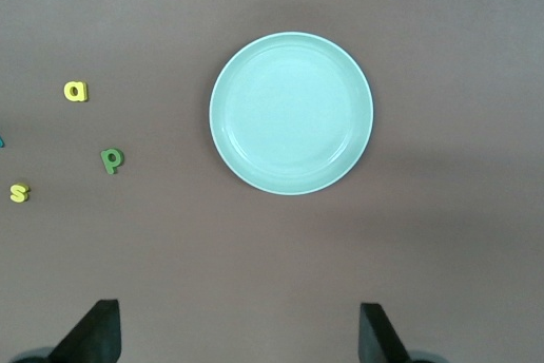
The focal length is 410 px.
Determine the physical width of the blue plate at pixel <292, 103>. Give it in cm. approximately 19.8 cm
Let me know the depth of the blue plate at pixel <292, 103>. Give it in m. approximately 0.511 m
